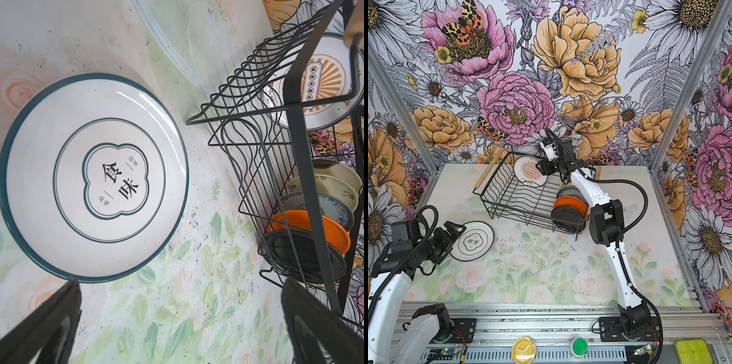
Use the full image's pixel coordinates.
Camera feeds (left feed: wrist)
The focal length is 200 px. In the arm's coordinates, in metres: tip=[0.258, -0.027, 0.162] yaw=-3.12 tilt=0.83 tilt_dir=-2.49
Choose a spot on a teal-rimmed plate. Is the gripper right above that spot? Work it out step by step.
Teal-rimmed plate: at (92, 176)
Spot straight below the gripper: (89, 233)
Offset right in the image ≈ 0.004 m
Offset up in the image ≈ 0.048 m
Image right, in the arm's axes = (cos(yaw), sin(yaw)) = (cos(-3.12), sin(-3.12)) = (-1.000, -0.022)
Image up, in the arm's axes = (-sin(yaw), cos(yaw)) = (0.022, -1.000)
Move = offset right × image right + offset up × image up = 0.004 × (-1.000, -0.022) + 0.048 × (0.022, -1.000) = (-0.003, -0.048) m
New position = tip + move = (0.258, -0.027) + (-0.003, -0.048) = (0.255, -0.075) m
Distance to move = √((-0.003)² + (-0.048)²) = 0.048 m
Lined up (within 0.02 m)? 0.048 ≥ 0.02, so no
